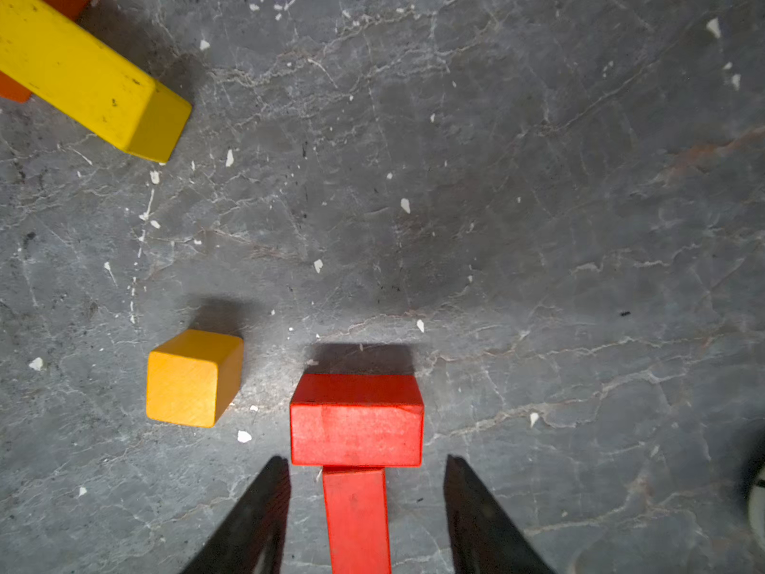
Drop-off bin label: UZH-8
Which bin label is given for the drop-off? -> The drop-off bin label is UZH-8.
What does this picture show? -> A wrist-camera view looks down on a scuffed grey surface with several brightly coloured blocks on it, two dark gripper fingers at the bottom, and part of a pale round object at the right edge.
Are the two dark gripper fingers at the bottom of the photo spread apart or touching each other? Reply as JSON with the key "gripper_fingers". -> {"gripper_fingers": "spread apart"}
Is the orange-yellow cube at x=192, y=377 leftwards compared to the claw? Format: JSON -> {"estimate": true}
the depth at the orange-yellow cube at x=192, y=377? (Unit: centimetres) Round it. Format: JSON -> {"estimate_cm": 14}
